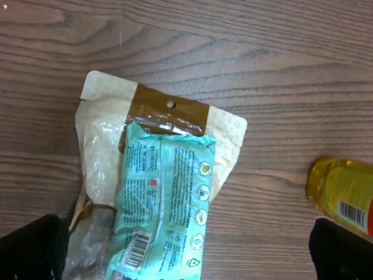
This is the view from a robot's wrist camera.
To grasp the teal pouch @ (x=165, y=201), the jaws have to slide left.
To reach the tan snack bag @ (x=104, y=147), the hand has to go left.
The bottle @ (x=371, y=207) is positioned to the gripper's right.
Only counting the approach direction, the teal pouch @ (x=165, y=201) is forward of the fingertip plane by 0.088 metres.
